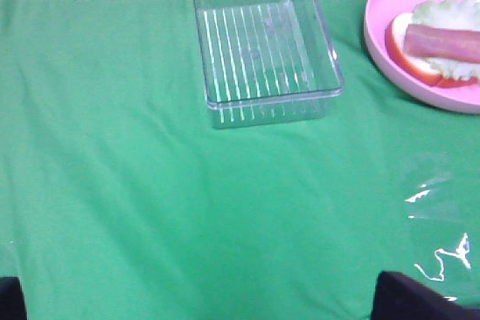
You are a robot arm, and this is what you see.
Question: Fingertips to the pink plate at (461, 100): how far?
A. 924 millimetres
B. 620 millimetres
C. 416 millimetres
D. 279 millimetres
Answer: C

